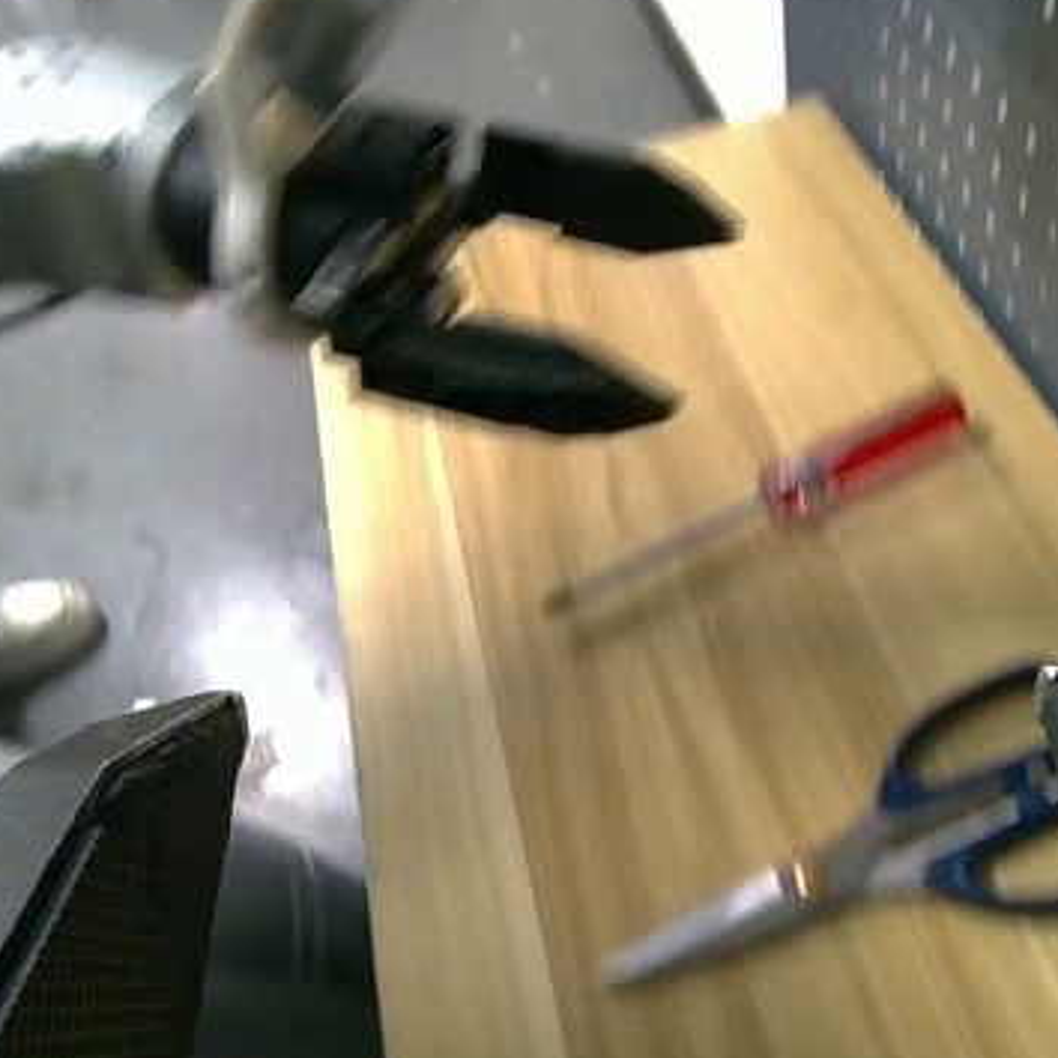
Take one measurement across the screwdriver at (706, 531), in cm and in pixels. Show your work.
Real span ~ 17.8 cm
Opposite edges: (545, 604), (967, 413)
Span in the image = sqrt((967 - 545)**2 + (604 - 413)**2) = 463 px
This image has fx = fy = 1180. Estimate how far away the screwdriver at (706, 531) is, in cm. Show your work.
Depth = focal length * real span / span in the image = 1180 * 17.8 / 463 = 45.4 cm
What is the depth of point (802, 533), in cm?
43.5
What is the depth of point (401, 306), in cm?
29.0
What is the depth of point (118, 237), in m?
0.31
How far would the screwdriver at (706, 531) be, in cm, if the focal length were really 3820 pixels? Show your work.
Depth = focal length * real span / span in the image = 3820 * 17.8 / 463 = 146.9 cm
